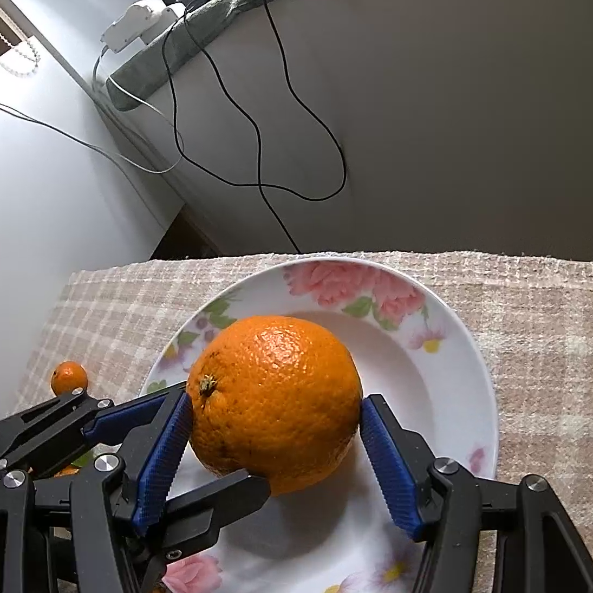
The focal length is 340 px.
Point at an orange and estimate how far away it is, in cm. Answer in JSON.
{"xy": [274, 388], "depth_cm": 10.5}
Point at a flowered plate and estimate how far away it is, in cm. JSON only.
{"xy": [319, 564], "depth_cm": 10.6}
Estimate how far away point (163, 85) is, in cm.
41.0
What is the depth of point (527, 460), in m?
0.10
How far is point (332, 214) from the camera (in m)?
0.57
